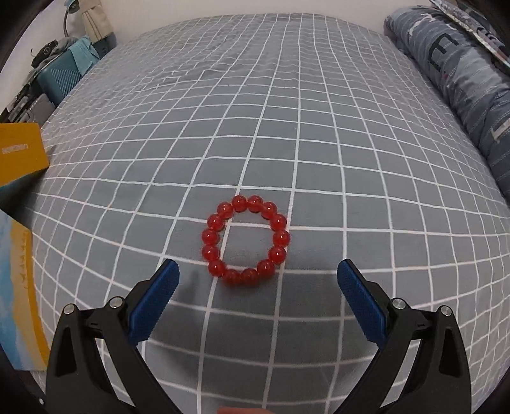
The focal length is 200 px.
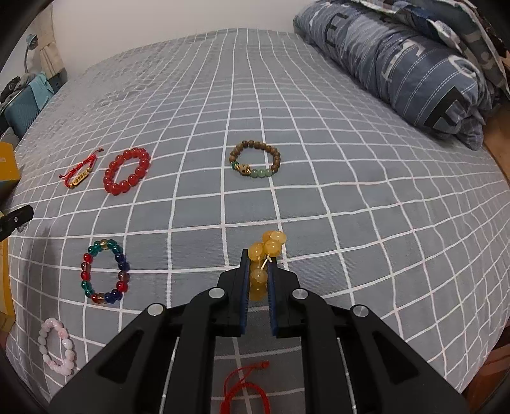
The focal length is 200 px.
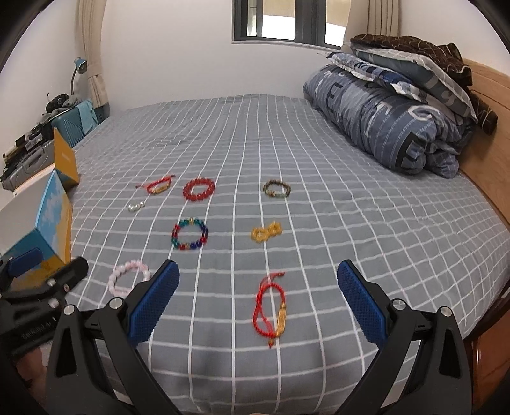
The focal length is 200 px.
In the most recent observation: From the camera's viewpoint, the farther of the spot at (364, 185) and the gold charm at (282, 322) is the spot at (364, 185).
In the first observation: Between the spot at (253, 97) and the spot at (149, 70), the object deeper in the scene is the spot at (149, 70).
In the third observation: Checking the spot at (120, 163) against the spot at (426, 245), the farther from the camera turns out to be the spot at (120, 163).
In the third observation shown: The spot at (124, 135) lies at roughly seven hundred seventy-one millimetres from the camera.
